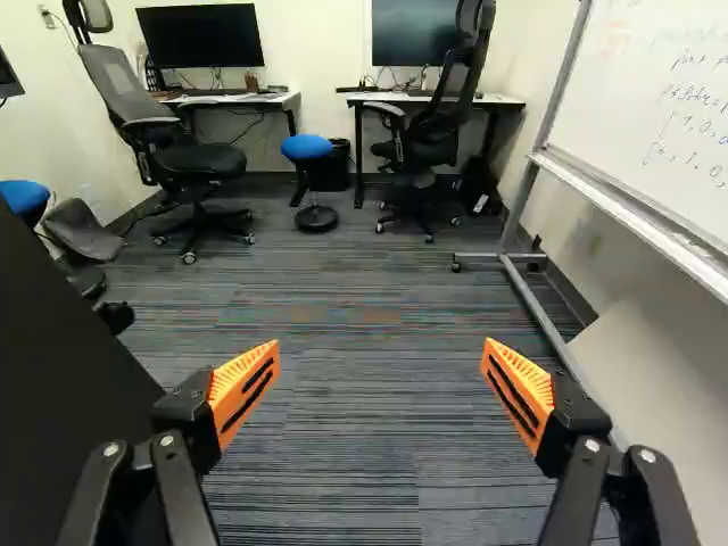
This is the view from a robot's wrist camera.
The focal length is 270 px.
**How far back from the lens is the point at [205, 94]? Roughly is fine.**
about 2.1 m

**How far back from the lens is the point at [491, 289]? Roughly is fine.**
about 1.5 m

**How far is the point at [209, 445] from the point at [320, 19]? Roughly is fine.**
about 2.8 m

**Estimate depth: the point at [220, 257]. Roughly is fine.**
about 1.8 m

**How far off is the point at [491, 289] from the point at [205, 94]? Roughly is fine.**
about 2.5 m

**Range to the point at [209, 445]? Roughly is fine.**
about 0.1 m

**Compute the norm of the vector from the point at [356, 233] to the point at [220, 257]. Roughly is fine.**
about 0.9 m

